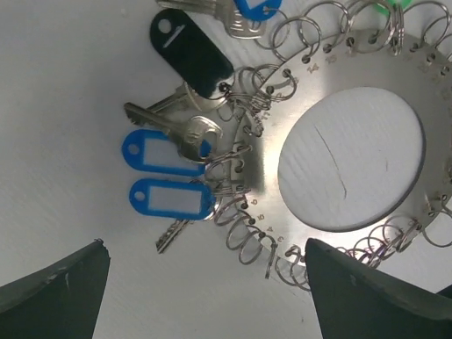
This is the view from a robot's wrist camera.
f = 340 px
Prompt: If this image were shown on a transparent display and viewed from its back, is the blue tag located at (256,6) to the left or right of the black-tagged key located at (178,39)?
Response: left

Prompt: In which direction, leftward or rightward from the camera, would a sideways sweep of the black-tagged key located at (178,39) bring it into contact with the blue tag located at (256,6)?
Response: rightward

